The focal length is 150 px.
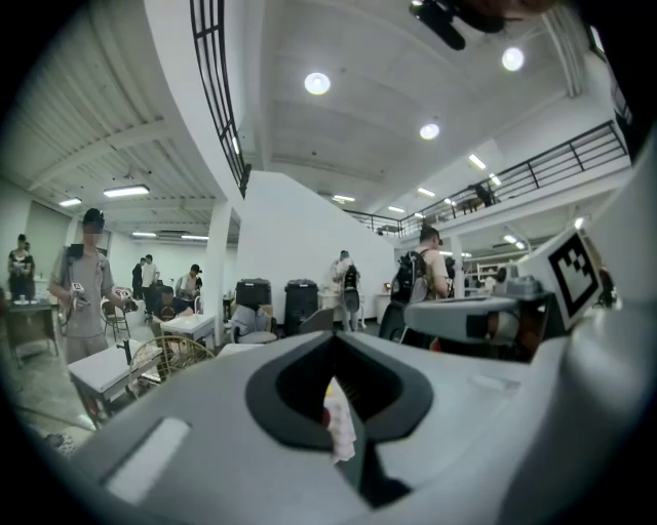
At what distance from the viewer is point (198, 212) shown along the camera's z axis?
300.4 centimetres

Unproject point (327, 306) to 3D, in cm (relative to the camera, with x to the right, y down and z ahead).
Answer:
(-4.9, 104.0, 305.6)

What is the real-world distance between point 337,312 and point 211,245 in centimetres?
281.9

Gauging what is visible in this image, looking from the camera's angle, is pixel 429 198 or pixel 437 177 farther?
pixel 429 198

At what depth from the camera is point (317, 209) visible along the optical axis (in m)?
3.663

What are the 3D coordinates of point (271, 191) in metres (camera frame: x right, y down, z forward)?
(-1.375, -1.502, 3.332)

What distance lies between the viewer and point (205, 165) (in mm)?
1328

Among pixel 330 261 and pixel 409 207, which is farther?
pixel 409 207

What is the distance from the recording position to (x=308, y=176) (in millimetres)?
6906

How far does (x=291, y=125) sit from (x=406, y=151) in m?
4.266

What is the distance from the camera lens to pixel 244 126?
393.1 centimetres

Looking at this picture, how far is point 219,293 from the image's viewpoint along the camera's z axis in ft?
6.728

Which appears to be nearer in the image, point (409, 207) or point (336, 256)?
point (336, 256)

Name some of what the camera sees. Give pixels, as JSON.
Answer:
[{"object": "hall", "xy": [79, 291]}]

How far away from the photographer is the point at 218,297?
1.995 metres

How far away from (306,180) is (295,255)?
5.418 meters

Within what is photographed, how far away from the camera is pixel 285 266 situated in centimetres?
323.5

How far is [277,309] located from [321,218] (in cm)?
229.0
